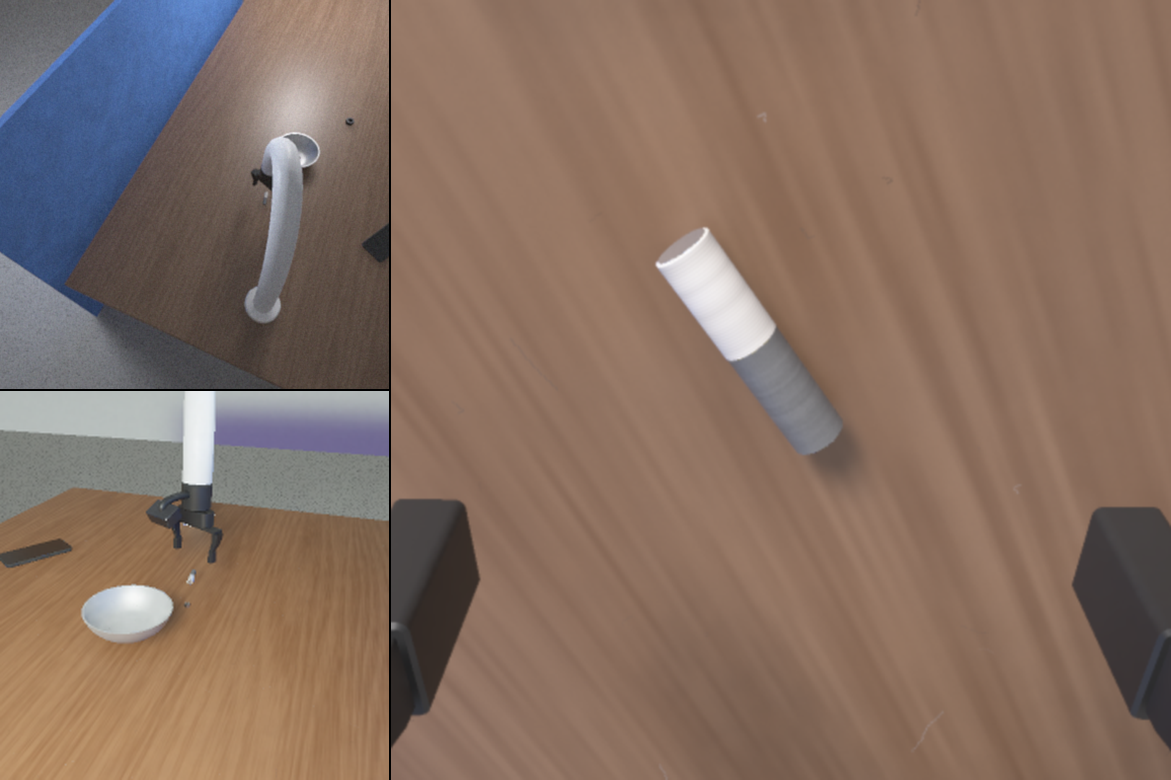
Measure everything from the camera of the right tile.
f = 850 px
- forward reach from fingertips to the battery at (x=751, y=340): 0.039 m.
